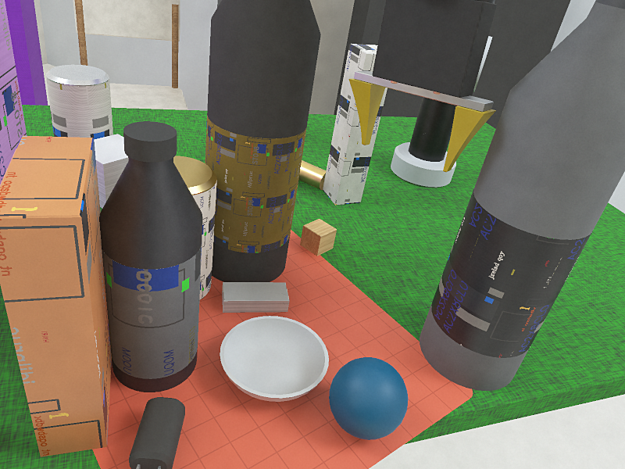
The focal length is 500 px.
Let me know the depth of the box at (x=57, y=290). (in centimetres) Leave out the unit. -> 25.4
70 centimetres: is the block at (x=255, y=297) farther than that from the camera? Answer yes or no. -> No.
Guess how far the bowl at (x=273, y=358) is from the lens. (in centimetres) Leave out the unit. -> 41.3
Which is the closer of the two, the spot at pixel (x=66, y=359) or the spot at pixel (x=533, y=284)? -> spot at pixel (x=66, y=359)
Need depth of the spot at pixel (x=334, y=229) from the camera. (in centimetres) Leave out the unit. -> 55.4
